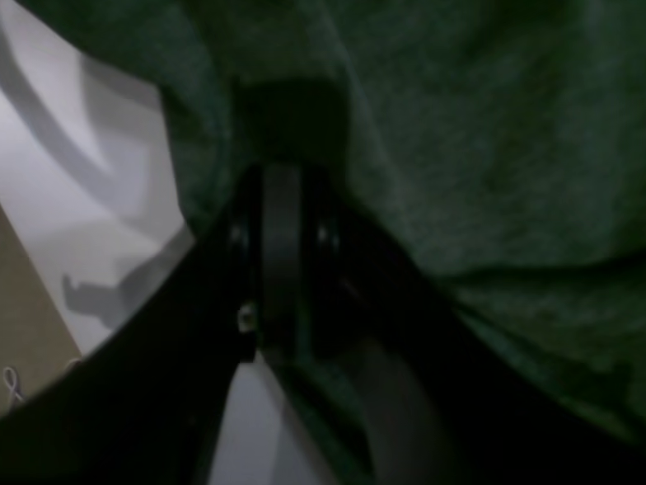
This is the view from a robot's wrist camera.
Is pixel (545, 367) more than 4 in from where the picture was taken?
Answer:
Yes
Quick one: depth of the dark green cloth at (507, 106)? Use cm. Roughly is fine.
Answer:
12 cm
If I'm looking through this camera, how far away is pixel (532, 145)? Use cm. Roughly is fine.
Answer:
12 cm
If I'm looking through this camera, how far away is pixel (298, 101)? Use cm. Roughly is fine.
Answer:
13 cm
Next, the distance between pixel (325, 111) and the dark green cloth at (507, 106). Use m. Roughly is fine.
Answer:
0.05 m
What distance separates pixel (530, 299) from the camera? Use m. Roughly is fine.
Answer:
0.13 m
